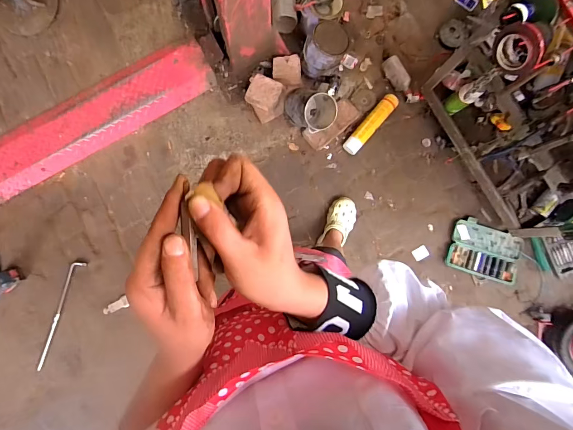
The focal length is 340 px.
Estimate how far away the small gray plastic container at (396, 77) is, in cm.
143.5
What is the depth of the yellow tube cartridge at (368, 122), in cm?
143.2
